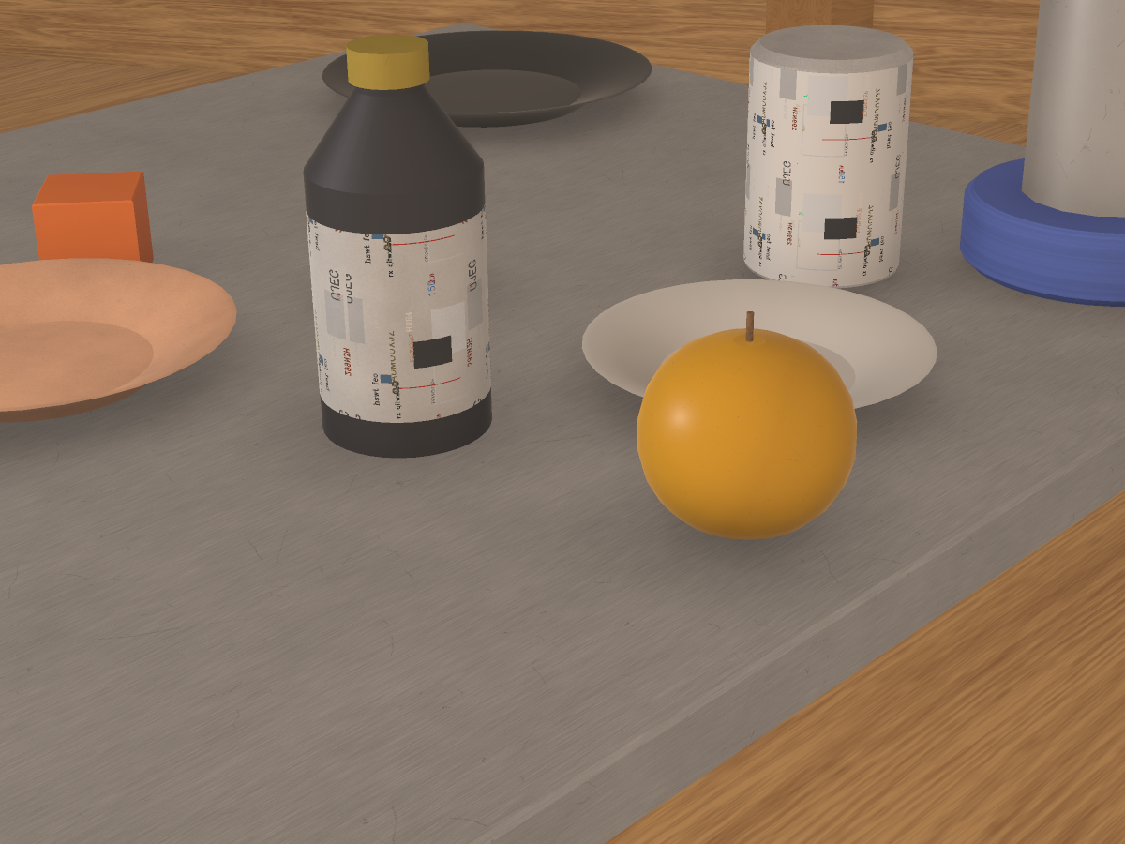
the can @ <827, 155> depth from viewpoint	823 mm
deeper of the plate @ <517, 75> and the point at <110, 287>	the plate @ <517, 75>
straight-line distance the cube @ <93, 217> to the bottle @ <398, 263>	240 mm
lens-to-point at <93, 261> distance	850 mm
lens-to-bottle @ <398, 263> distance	672 mm
